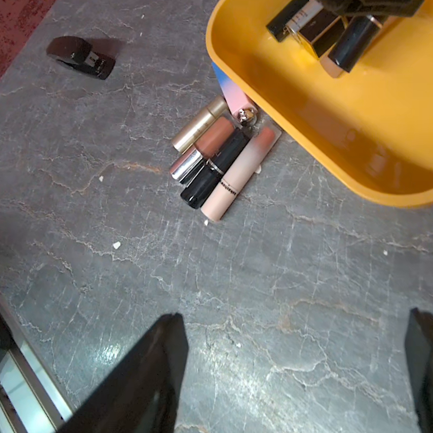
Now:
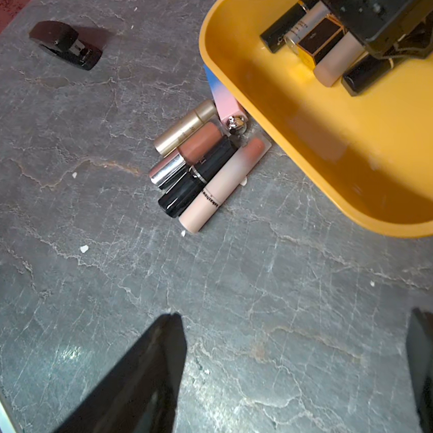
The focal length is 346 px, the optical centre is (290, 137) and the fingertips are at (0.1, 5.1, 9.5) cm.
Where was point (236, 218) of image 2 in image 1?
[254, 204]
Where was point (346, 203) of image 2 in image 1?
[353, 180]
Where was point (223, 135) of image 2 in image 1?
[235, 128]
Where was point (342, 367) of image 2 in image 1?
[362, 331]
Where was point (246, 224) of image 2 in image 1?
[264, 209]
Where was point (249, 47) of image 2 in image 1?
[255, 41]
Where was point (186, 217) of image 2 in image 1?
[207, 207]
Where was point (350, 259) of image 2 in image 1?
[363, 232]
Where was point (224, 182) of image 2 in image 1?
[240, 171]
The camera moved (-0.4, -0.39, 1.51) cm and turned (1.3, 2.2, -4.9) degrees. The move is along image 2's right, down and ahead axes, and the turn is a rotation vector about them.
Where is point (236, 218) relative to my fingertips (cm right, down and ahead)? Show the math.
Match in image 1: (254, 204)
Lens distortion: small
With the camera's turn undone = (254, 204) rotated by (-1.3, -2.2, 4.9) degrees = (234, 209)
Disparity in y = 209 - 218 = -9 px, too small to triangulate
Estimated depth: about 28.0 cm
Right of the camera: about -4.4 cm
Down from the camera: about 6.1 cm
Offset = (right, down, depth) - fingertips = (-4.4, 6.1, 28.0) - (0.1, 5.1, 9.5) = (-4.5, 1.0, 18.5) cm
Between the fingers? no
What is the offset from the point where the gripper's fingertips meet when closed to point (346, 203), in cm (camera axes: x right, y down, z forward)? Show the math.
Match in image 1: (353, 180)
Lens distortion: small, but non-square pixels can throw off triangulation
Estimated depth: about 19.2 cm
Right of the camera: about 3.1 cm
Down from the camera: about 3.4 cm
Offset = (right, down, depth) - fingertips = (3.1, 3.4, 19.2) - (0.1, 5.1, 9.5) = (3.0, -1.7, 9.7) cm
Between the fingers? no
